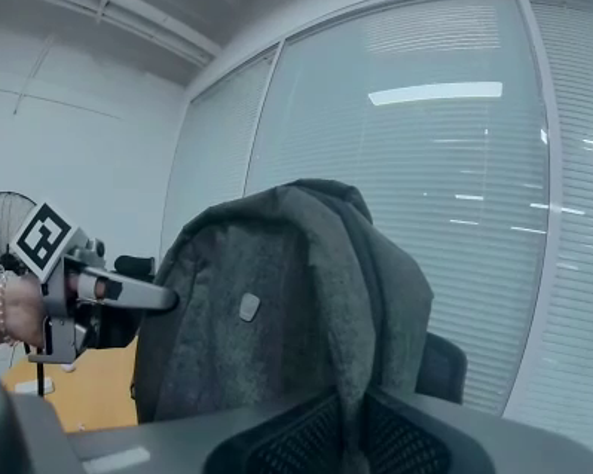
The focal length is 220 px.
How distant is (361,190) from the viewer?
659mm

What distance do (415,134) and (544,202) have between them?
39.0 cm

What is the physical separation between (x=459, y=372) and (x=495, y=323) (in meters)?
0.191

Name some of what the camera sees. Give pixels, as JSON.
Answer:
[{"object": "bag", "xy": [247, 312]}]

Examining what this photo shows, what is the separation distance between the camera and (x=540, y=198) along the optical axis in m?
0.329

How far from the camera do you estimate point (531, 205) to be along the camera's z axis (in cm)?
34.2

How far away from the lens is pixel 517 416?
0.822 feet

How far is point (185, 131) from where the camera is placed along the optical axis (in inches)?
69.23

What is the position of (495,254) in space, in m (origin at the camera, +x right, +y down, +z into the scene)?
(0.450, 0.023, 0.386)

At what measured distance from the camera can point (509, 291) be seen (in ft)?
1.142

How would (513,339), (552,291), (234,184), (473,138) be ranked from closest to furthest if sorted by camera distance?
1. (552,291)
2. (513,339)
3. (473,138)
4. (234,184)

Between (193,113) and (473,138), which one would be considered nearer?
(473,138)

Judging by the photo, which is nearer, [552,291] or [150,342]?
[150,342]

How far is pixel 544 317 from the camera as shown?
275 millimetres

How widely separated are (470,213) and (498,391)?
1.499 ft

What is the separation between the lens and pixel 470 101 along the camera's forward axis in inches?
18.63

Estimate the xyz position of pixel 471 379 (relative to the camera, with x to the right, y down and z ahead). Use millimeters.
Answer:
(414, 339, 359)

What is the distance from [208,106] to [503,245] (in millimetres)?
1835
